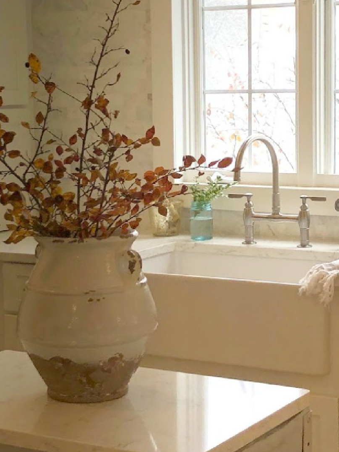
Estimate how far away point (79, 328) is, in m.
1.451
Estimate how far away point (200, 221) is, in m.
3.520
